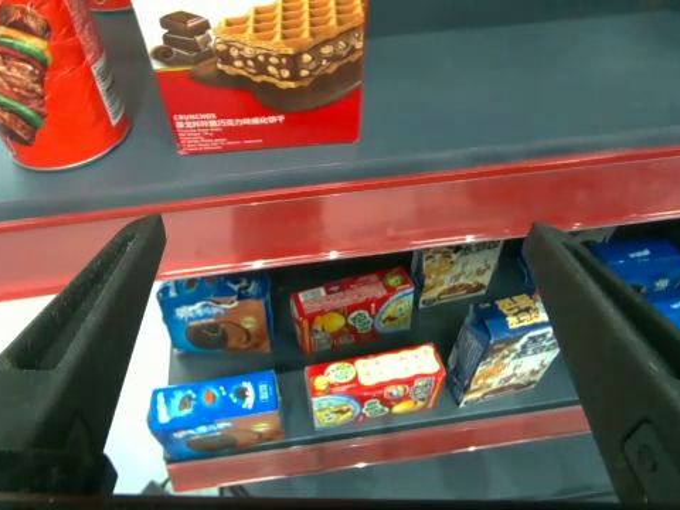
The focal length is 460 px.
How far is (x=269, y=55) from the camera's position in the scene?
203 millimetres

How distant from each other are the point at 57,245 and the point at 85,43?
96mm

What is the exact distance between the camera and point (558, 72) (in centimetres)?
29.6

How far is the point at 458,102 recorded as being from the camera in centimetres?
27.1

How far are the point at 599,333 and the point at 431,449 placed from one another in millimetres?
531

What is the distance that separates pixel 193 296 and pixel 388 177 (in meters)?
0.372

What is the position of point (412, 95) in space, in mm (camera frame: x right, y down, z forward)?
(42, -94, 276)

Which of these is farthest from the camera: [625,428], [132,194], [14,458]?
[132,194]

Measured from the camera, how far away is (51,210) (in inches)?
8.47

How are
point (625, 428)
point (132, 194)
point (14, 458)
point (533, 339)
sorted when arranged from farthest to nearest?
point (533, 339), point (132, 194), point (625, 428), point (14, 458)

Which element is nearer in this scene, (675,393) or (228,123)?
(675,393)

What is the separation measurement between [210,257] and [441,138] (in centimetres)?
13.6

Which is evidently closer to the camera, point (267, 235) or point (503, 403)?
point (267, 235)

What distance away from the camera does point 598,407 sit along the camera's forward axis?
9.7cm

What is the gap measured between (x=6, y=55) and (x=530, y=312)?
1.527 feet

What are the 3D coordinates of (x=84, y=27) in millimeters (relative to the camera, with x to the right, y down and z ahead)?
(-115, -103, 201)

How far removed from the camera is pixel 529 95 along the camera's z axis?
0.278m

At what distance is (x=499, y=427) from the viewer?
0.569 metres

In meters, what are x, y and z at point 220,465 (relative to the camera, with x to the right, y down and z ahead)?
(-0.137, 0.241, 0.516)

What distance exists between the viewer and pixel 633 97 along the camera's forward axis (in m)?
0.280

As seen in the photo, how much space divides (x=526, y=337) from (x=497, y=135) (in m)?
0.286

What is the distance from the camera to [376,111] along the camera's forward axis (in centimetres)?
26.5

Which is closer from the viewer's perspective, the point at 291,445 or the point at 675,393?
the point at 675,393
